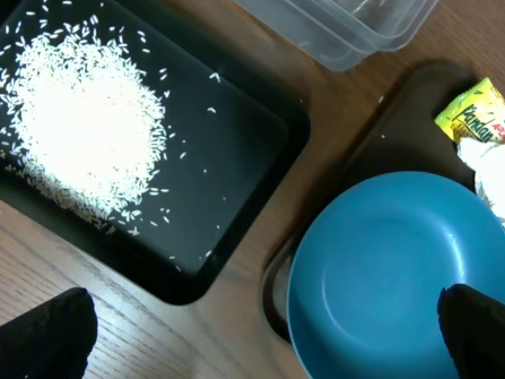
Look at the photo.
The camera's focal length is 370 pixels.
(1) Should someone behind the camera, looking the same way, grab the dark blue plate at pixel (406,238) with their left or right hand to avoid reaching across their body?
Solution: Right
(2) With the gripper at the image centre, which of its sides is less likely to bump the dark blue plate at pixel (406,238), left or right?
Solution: Left
